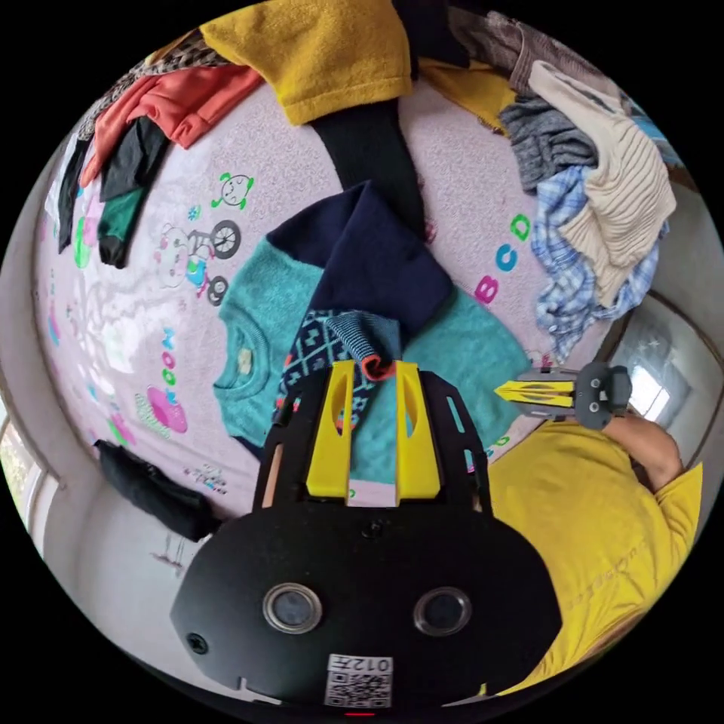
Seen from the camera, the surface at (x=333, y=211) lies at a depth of 10.1 in.
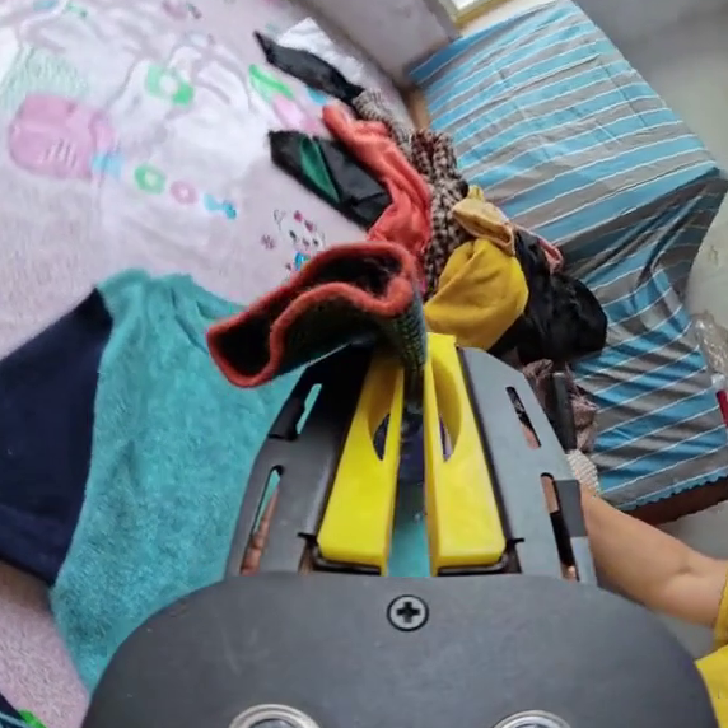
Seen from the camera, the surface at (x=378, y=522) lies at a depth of 2.7 in.
